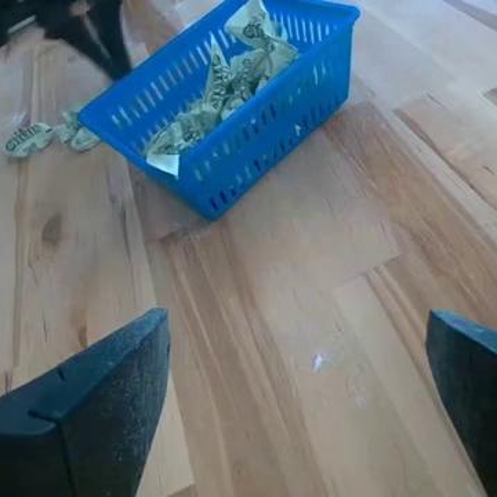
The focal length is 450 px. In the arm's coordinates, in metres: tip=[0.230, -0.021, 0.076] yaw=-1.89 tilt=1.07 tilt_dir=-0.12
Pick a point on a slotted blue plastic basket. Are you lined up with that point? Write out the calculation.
Slotted blue plastic basket: pixel (253, 138)
Going straight down, the gripper lands at: (373, 436)
Gap right in the image: about -0.038 m
Gap up in the image: about 0.160 m
Image right, in the arm's axes = (cos(yaw), sin(yaw)) = (cos(-1.89), sin(-1.89)) = (-0.314, -0.949)
Image up, in the arm's axes = (-sin(yaw), cos(yaw)) = (0.949, -0.314)
Move = gap right * image right + gap up * image up = -0.038 * (-0.314, -0.949) + 0.160 * (0.949, -0.314) = (0.164, -0.014) m
Target = tip + move = (0.230, -0.021) + (0.164, -0.014) = (0.394, -0.035) m
Length of the move = sqrt(0.164^2 + (-0.014)^2) = 0.165 m
Lined up (within 0.02 m)? 0.165 >= 0.02, so no
